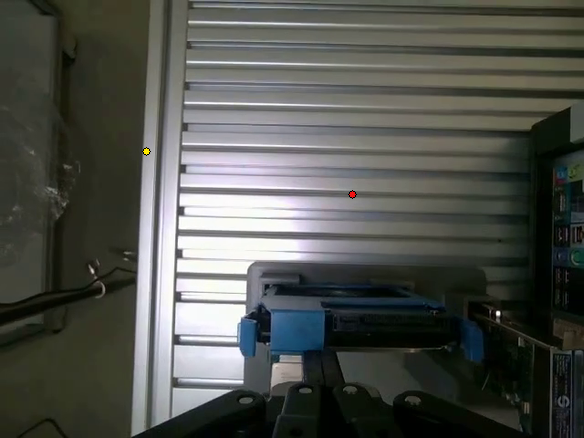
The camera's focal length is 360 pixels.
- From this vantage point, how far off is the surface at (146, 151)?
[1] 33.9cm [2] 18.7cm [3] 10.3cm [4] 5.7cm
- [1]
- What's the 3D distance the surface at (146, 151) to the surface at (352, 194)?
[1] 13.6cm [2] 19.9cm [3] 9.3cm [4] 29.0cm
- [2]
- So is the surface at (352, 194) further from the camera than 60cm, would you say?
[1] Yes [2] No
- [2]
